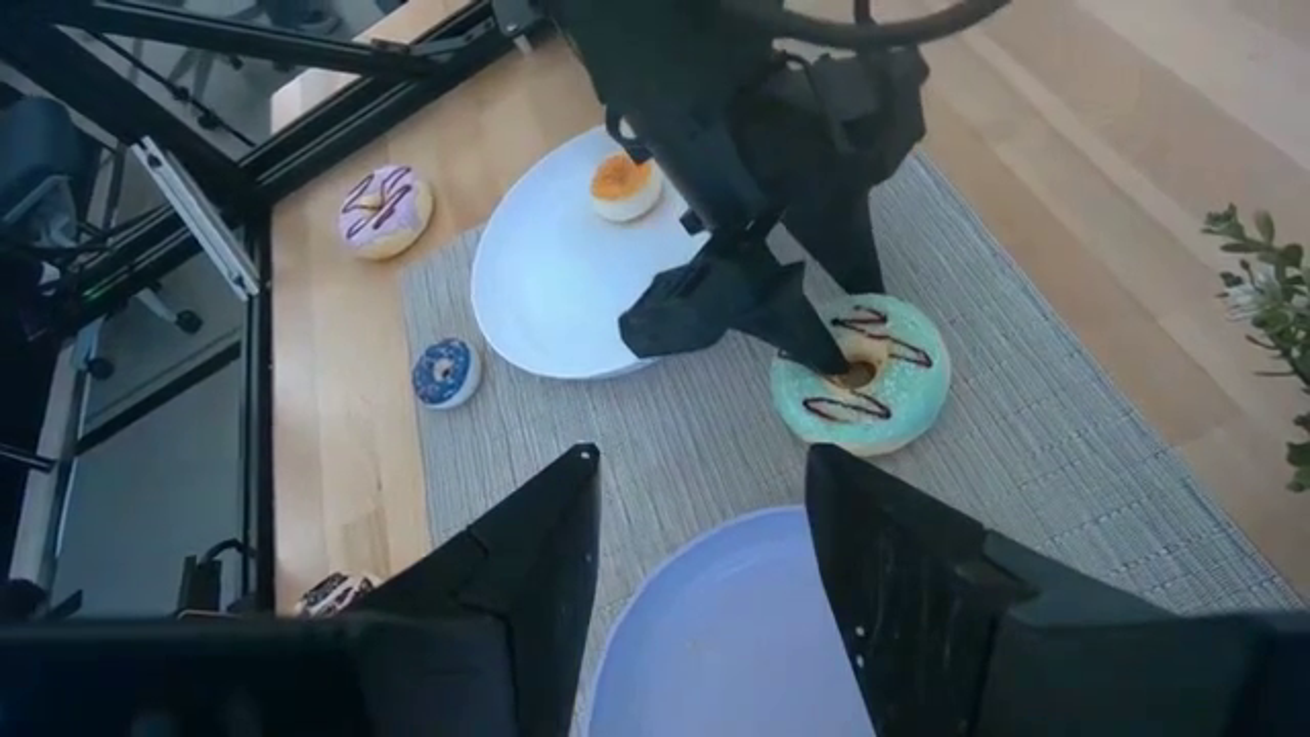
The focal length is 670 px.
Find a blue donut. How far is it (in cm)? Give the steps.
Position in the image: (447, 375)
Edge pixels: (414, 384), (478, 363)
Span in the image = √((478 - 414)² + (384 - 363)²) = 67 px
Real span ≈ 4.7 cm
Depth = focal length × real span / span in the image = 670 × 4.7 / 67 = 47.0 cm
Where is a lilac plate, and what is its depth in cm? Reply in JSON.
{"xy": [725, 666], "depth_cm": 30.7}
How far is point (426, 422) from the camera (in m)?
0.45
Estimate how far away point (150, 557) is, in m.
1.73
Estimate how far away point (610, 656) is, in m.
0.31
